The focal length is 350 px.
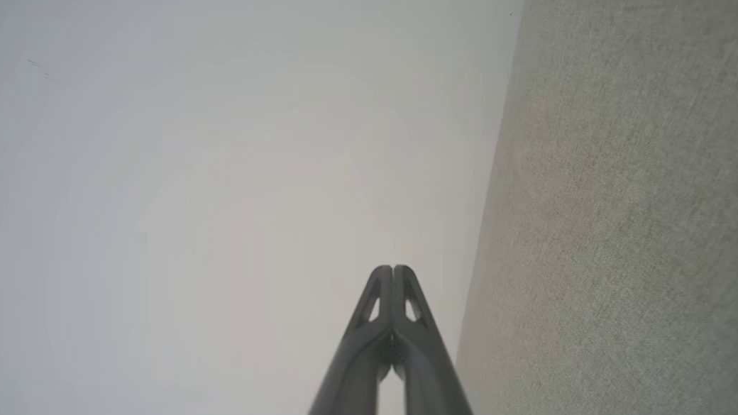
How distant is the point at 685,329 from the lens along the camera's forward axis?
12.6 cm

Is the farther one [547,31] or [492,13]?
[492,13]

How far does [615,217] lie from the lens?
165mm

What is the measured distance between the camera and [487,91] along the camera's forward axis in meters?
0.52

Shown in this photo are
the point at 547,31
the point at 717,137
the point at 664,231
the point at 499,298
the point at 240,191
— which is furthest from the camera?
the point at 240,191

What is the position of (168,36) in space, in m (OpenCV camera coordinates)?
(-0.278, -0.238, 0.504)

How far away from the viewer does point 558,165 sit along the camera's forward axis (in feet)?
0.72

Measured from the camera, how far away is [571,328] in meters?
0.20

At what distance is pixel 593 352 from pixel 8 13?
77.8 centimetres

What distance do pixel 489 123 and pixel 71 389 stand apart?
3.261 feet

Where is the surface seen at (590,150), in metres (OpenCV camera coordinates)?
(0.121, -0.031, 0.186)

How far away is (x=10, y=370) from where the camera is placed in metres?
0.71

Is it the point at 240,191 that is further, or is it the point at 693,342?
the point at 240,191

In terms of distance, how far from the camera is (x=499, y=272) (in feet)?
1.06

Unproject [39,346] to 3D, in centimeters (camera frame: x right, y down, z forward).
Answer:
(-66.2, 28.0, 71.3)

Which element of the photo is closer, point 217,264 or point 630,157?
point 630,157

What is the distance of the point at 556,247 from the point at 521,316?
79mm

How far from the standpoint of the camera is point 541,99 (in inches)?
9.72

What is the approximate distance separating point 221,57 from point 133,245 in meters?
0.39

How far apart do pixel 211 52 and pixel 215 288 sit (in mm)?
412

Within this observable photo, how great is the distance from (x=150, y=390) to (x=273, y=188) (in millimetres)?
576

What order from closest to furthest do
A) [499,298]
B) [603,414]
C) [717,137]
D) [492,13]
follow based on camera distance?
[717,137]
[603,414]
[499,298]
[492,13]

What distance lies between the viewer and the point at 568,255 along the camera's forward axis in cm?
20.6
